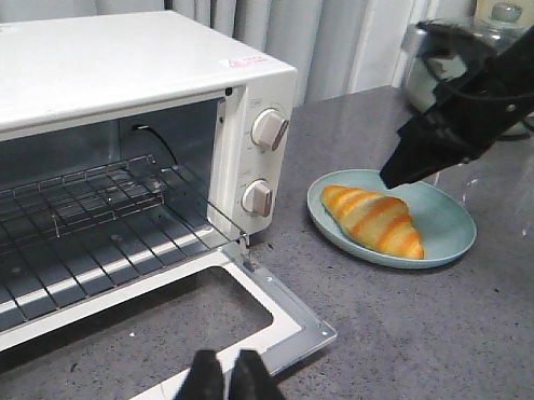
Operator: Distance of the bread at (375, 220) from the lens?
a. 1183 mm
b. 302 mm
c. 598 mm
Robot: c
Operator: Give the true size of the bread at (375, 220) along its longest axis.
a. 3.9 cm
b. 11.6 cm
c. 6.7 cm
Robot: b
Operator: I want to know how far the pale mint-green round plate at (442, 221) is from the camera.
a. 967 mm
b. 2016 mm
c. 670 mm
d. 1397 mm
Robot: c
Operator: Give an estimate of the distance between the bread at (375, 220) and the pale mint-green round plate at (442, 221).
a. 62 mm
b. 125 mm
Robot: b
